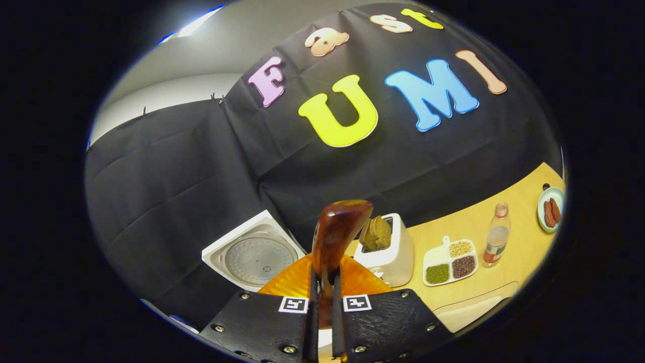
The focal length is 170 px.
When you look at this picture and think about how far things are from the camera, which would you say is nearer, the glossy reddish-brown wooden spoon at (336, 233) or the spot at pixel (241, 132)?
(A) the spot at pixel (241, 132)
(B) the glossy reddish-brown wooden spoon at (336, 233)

B

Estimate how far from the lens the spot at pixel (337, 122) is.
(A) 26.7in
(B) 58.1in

A

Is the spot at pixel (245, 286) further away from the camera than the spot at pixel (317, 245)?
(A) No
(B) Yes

B

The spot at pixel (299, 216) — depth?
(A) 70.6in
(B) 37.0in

B

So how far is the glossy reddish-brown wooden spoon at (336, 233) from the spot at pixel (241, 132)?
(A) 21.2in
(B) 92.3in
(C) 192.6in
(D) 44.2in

D

